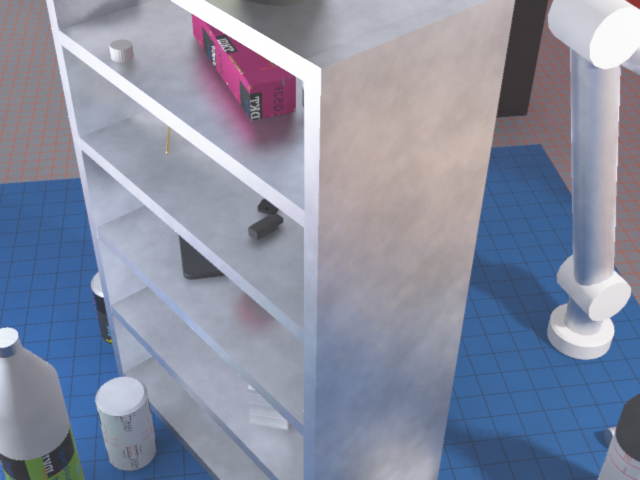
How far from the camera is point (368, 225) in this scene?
76.4cm

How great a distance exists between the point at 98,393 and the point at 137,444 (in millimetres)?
87

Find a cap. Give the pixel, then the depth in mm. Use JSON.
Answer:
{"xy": [121, 51], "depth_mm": 905}

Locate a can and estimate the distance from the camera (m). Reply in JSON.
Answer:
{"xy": [126, 423], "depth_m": 1.136}

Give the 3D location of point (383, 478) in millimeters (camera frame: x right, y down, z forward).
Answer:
(75, 280, 1048)

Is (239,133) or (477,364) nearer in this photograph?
(239,133)

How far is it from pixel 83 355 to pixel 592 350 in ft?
2.544

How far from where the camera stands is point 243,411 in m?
1.087

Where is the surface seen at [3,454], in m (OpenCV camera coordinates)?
(-0.366, 0.248, 1.030)

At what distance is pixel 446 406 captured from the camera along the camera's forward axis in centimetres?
106.5

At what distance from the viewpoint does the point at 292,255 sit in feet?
2.929

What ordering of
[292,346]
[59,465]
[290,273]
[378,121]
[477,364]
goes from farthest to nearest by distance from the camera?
[477,364], [59,465], [292,346], [290,273], [378,121]

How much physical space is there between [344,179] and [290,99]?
0.509 feet

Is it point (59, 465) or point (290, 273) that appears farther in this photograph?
point (59, 465)

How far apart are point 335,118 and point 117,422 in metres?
0.629

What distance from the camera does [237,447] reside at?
1213mm

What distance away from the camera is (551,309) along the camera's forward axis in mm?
1456

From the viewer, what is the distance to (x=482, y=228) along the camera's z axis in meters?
1.617

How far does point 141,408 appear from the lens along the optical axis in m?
1.139
